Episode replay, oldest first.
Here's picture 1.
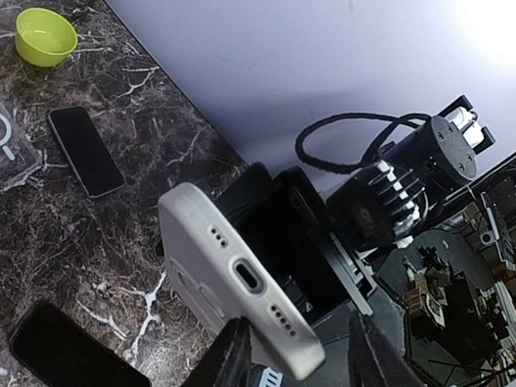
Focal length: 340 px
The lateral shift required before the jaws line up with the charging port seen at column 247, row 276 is 16 millimeters to the left.
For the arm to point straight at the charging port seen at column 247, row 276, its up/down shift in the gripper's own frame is 17 millimeters up.
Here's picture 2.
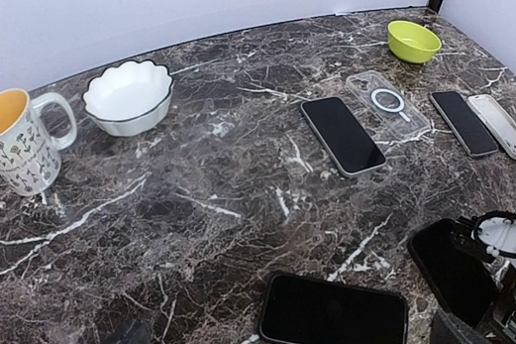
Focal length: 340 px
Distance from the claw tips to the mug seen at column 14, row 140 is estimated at 374 millimeters.
